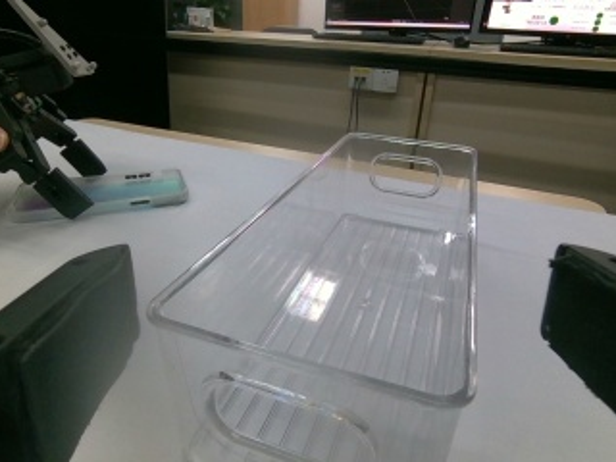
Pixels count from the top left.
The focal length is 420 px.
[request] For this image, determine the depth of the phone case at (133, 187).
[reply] 0.40 meters
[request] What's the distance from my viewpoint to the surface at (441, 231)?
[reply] 0.34 meters
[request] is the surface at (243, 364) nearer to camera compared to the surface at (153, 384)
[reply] yes
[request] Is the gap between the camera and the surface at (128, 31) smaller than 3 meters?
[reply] yes
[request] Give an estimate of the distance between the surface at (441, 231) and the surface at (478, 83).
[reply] 1.25 meters
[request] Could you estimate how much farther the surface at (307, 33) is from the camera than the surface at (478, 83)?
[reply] 0.52 meters
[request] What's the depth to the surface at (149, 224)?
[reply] 0.34 meters
